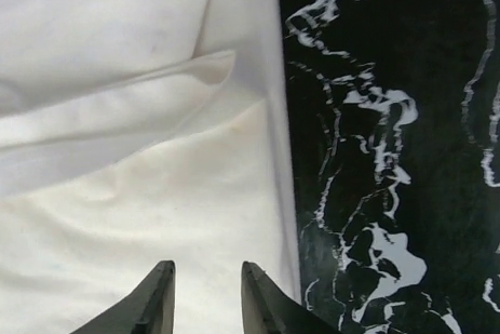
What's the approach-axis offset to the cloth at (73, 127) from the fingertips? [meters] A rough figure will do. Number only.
0.07
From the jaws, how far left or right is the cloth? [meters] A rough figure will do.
left: 0.06
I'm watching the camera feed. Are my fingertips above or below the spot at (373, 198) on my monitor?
below
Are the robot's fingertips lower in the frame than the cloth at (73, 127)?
yes
